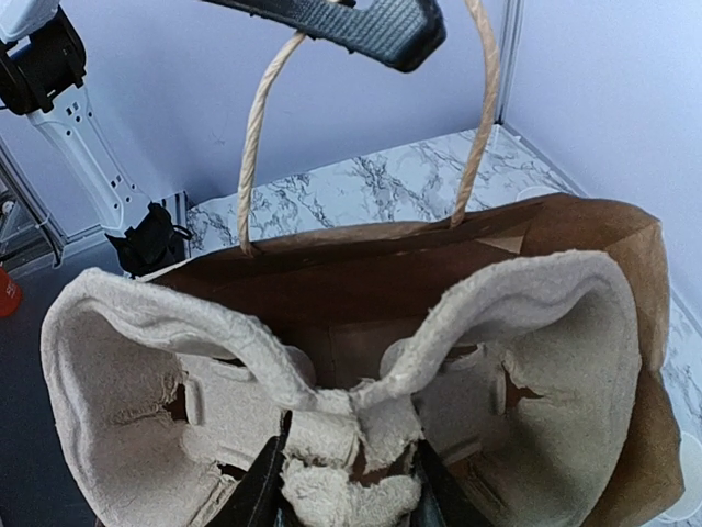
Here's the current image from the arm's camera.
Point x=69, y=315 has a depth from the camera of 9 cm.
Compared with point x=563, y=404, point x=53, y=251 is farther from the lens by 51 cm.
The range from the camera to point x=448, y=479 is 7 cm.
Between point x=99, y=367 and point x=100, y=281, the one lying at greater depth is point x=99, y=367.
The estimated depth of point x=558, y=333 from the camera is 11 cm.
